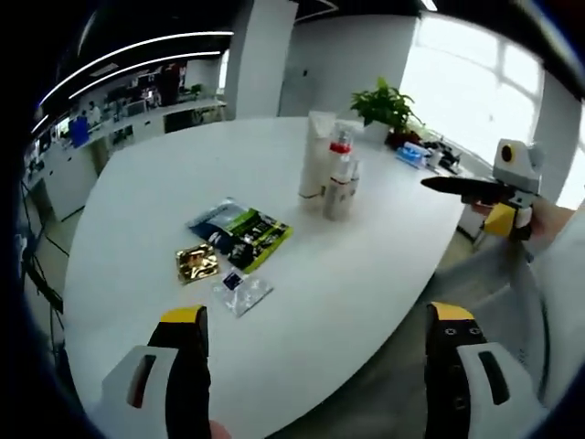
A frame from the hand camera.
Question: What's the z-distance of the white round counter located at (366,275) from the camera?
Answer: 280 millimeters

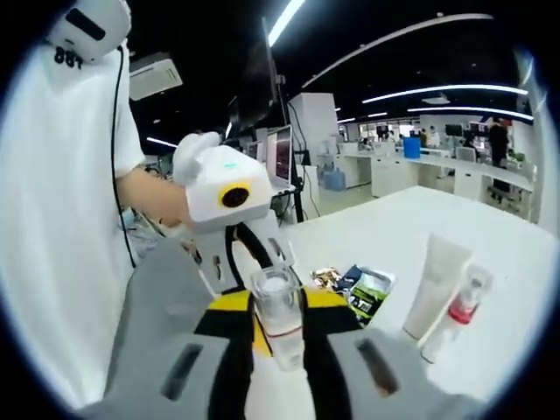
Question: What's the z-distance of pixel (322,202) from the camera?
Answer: 3078 millimeters

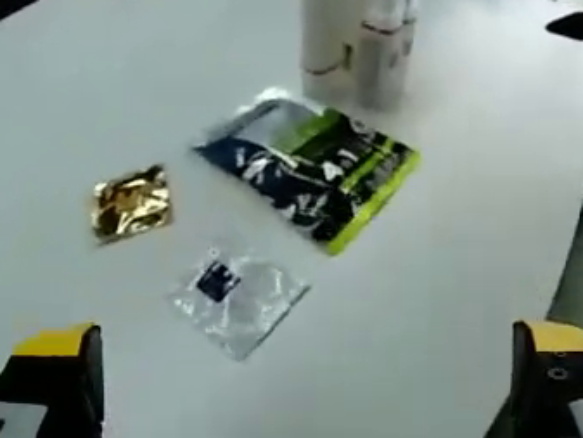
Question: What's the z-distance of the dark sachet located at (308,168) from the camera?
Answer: 273 millimeters

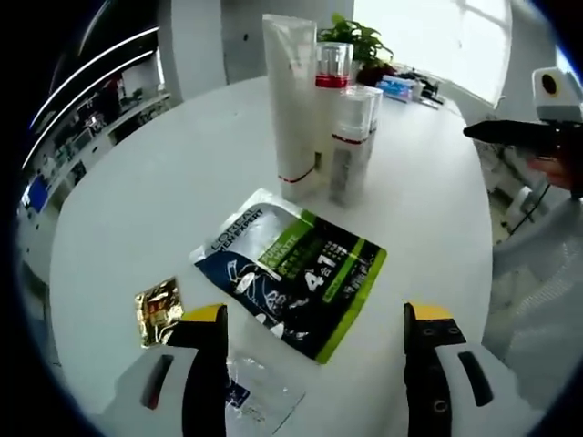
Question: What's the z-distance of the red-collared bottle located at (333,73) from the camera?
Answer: 139 millimeters

